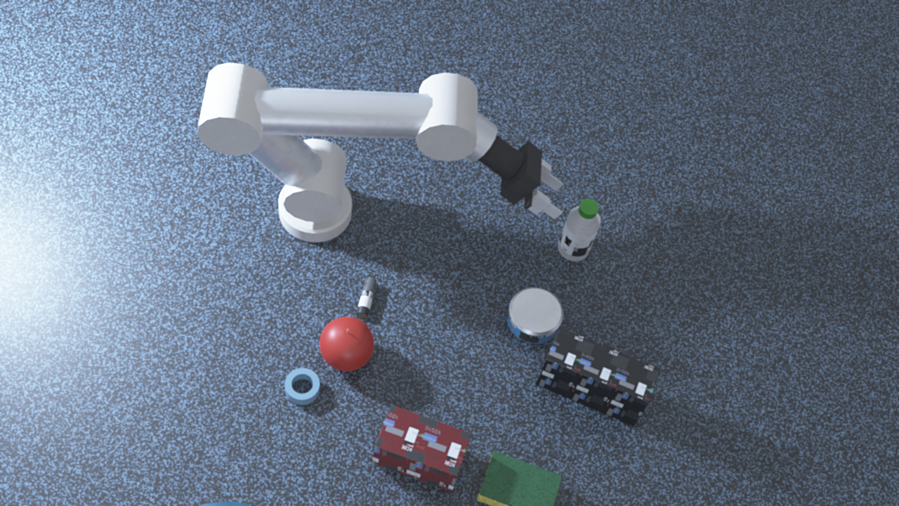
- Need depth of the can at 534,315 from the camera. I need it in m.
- 1.67 m
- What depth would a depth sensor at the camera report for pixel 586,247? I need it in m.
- 1.74 m
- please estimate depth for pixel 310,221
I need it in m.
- 1.70 m
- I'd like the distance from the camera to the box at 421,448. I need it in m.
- 1.51 m
